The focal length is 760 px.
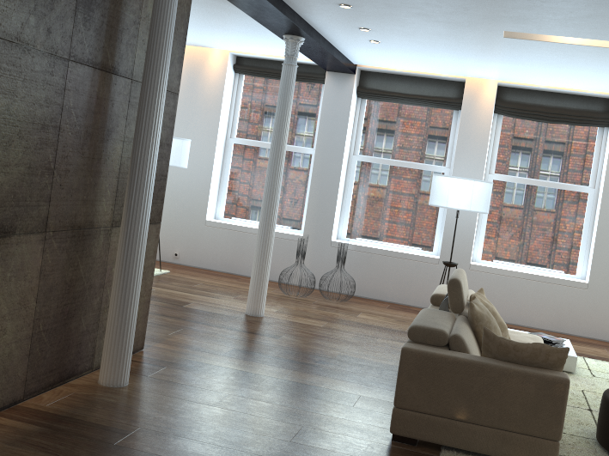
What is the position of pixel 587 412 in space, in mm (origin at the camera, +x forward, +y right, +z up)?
(5915, 2193, -1431)

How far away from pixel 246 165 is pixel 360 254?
2.10m

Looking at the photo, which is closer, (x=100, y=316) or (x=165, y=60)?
(x=165, y=60)

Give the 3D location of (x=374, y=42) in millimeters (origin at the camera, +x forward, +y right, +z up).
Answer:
(7902, 731, 1949)

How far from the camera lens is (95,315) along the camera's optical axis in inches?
205

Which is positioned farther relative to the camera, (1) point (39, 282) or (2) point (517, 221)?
(2) point (517, 221)

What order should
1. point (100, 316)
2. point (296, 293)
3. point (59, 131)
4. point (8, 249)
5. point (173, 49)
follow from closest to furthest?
point (8, 249) → point (59, 131) → point (100, 316) → point (173, 49) → point (296, 293)

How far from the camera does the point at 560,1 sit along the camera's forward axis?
5222 mm

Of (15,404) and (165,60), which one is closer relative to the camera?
(15,404)

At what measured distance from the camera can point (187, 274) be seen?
32.6 feet

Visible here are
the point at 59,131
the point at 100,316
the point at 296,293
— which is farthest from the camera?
the point at 296,293

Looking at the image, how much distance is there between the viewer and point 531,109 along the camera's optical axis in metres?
9.59

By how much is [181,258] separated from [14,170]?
662 centimetres

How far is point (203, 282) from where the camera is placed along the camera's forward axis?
9457 millimetres

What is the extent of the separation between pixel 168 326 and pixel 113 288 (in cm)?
196

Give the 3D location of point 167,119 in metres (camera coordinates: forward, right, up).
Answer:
(5.76, -1.03, 0.82)

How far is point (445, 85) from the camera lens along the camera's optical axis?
9926 mm

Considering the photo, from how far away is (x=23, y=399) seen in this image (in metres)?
4.55

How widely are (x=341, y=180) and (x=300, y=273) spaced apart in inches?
53.5

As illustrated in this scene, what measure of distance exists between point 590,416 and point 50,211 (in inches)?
164

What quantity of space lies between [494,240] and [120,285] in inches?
242

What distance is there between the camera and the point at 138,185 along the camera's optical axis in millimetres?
4937

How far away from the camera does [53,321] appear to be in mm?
4712
